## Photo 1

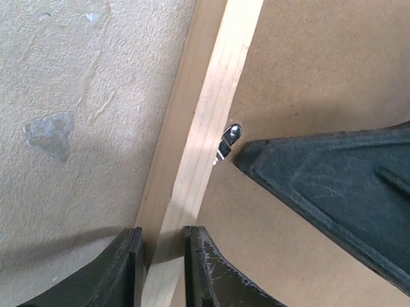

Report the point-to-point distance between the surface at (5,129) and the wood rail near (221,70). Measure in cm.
approximately 7.4 cm

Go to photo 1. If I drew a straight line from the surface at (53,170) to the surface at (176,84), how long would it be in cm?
approximately 5.5 cm

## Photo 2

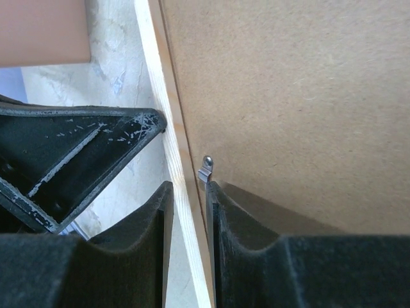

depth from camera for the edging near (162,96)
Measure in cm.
approximately 15.9 cm

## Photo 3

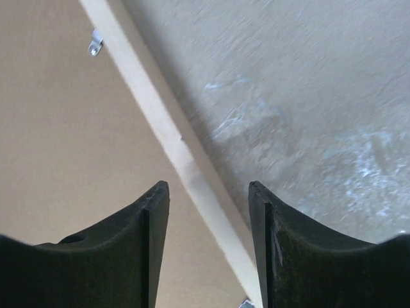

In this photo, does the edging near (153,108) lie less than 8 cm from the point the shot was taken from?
no

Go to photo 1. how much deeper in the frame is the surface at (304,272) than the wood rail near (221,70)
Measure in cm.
approximately 8.4 cm

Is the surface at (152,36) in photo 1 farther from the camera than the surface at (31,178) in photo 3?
no

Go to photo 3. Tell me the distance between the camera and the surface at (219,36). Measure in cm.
approximately 15.7 cm

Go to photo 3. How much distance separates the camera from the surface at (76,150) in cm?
approximately 19.8 cm

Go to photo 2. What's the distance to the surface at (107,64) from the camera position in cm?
approximately 23.3 cm

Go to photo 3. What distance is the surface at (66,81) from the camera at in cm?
approximately 19.0 cm

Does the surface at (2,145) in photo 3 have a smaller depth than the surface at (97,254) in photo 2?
no

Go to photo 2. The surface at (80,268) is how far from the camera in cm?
approximately 3.7 cm

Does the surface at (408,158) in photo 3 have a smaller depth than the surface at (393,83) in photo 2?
no

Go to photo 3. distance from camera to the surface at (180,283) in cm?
approximately 19.6 cm

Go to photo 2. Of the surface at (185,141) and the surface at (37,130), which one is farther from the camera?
the surface at (185,141)

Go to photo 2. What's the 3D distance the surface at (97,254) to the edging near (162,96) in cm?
approximately 12.7 cm

